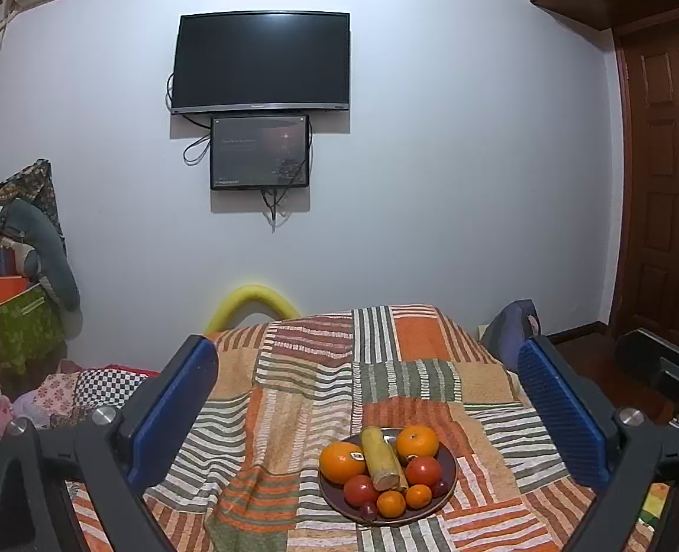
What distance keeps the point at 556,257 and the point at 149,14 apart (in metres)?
2.42

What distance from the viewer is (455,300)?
1717 millimetres

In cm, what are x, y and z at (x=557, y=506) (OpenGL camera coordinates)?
(27.2, -31.6, -34.3)

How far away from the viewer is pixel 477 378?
0.70 meters

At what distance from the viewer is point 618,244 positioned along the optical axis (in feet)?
5.82

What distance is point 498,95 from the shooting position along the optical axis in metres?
1.49

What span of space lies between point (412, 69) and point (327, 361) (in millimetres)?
1310

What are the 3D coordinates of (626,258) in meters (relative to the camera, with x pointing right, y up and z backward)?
(1.746, 0.056, -1.723)

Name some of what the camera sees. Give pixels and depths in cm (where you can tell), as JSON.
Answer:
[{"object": "green box", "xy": [7, 319]}, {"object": "wooden door", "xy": [663, 183], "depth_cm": 135.6}, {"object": "striped patchwork cloth", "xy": [308, 414], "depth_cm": 62.8}]

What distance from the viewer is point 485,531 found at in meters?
0.34

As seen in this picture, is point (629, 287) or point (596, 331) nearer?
point (629, 287)

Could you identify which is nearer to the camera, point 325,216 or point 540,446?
point 540,446

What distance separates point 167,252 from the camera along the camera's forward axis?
4.675ft

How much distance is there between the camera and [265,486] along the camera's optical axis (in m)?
0.46

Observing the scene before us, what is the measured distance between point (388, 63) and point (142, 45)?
1109 millimetres

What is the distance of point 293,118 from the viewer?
1.30m

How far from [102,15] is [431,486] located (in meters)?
2.00

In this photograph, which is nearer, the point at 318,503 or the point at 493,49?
the point at 318,503
